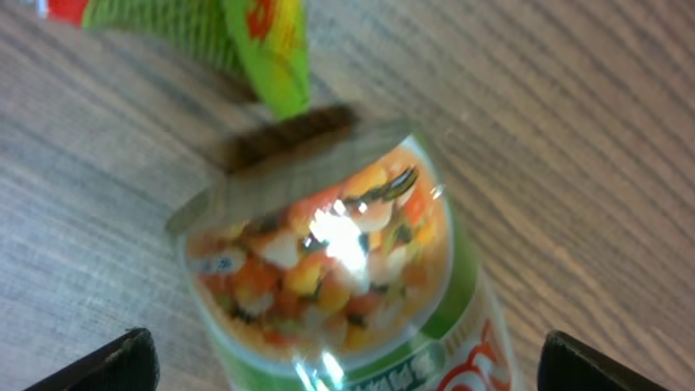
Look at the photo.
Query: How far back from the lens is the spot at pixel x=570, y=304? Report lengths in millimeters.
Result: 209
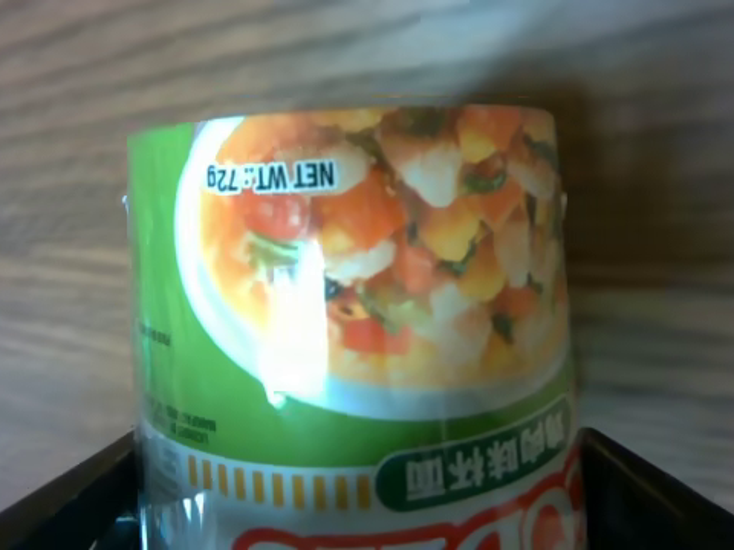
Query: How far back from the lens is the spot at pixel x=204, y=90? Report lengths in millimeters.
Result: 130
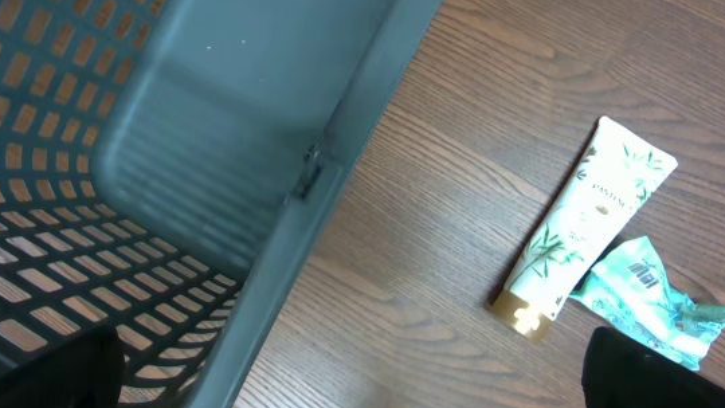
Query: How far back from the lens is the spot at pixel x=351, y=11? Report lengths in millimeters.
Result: 438
